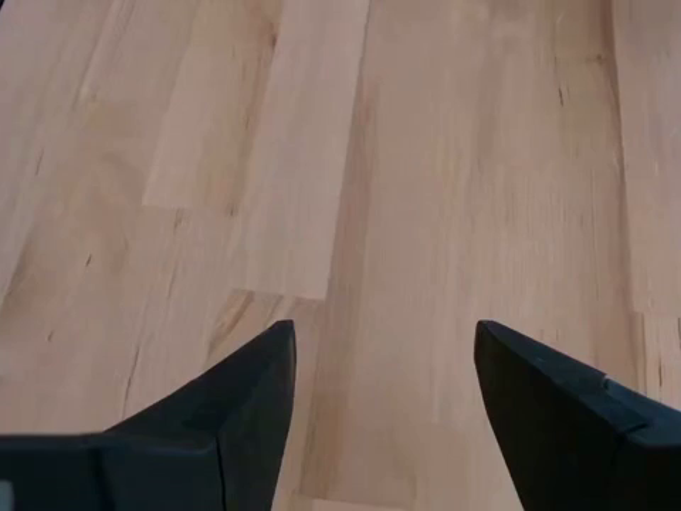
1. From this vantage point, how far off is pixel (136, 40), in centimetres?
Approximately 24.3 centimeters.
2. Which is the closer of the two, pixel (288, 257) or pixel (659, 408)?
The closer one is pixel (659, 408).
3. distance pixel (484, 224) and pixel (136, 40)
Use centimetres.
Close to 20.2 centimeters.
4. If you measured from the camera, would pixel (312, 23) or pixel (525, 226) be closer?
I'd say pixel (525, 226).
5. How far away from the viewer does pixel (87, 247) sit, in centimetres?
Estimated at 20.7 centimeters.
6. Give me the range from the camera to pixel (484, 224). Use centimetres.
Looks like 21.5 centimeters.
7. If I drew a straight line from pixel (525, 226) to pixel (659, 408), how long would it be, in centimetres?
Straight line: 16.0 centimeters.
